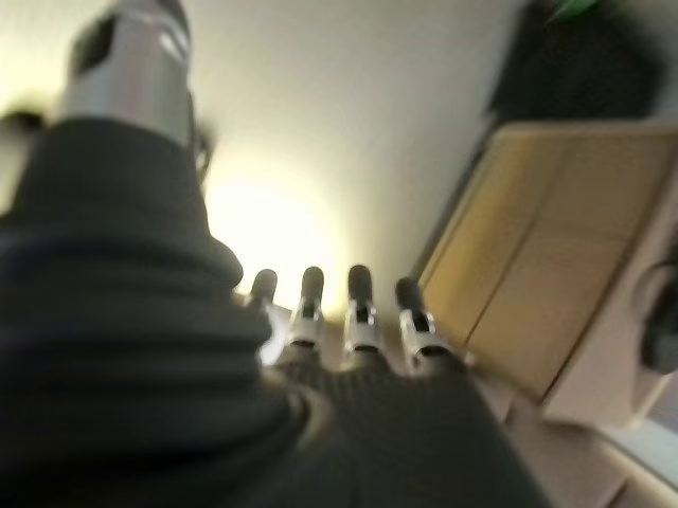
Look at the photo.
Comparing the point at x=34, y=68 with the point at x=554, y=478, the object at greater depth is the point at x=554, y=478.
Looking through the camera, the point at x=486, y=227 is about 62 centimetres away.
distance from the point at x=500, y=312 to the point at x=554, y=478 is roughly 34 centimetres
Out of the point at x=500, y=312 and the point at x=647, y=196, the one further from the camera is the point at x=500, y=312.
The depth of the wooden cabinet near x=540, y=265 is 53 centimetres.
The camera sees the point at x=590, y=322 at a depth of 46 centimetres.
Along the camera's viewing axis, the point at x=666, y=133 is 45 centimetres out.
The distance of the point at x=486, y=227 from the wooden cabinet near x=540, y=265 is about 12 centimetres.
